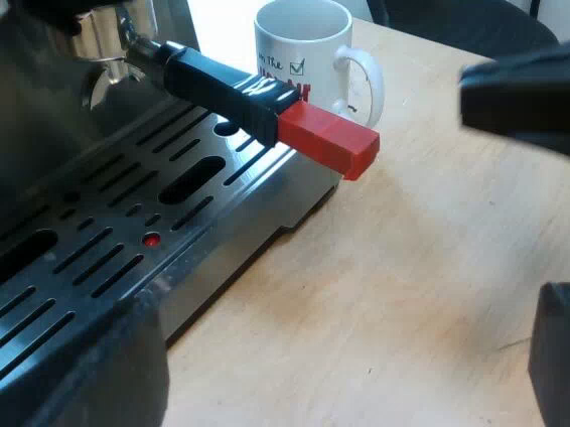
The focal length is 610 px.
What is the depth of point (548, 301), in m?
0.111
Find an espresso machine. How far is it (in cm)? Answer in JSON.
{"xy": [142, 197], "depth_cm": 39.5}
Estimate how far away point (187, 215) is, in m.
0.385
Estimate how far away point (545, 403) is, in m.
0.115
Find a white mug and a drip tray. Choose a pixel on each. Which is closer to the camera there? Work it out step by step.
White mug: at (320, 58), depth ≈ 48.6 cm
Drip tray: at (186, 192), depth ≈ 41.0 cm
Depths: 41.0 < 48.6
Closer to the camera: drip tray
